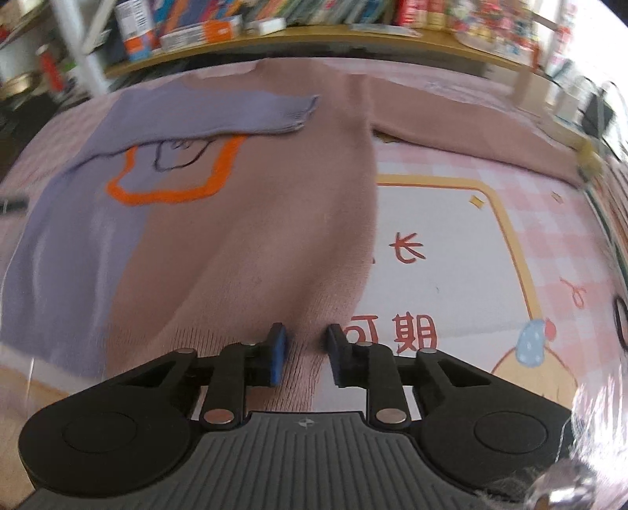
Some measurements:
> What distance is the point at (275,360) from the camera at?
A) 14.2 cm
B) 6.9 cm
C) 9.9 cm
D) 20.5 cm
C) 9.9 cm
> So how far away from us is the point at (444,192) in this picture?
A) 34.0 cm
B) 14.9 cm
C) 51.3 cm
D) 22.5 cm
D) 22.5 cm
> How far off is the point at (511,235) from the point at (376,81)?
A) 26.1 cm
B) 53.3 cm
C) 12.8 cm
A) 26.1 cm
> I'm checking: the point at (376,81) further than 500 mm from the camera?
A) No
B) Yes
A) No
